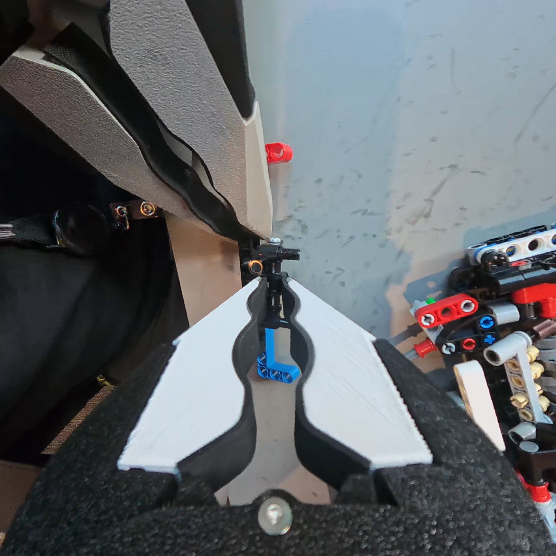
viewer distance to the surface at (334, 137) (centimetres): 15.5
the surface at (376, 420) depth estimate (centimetres): 6.9
more distant: the surface at (488, 340) or the surface at (360, 546): surface at (488, 340)
the surface at (411, 207) range from camera (centimetres): 15.4
the surface at (276, 271) distance from viewpoint (centimetres): 15.1
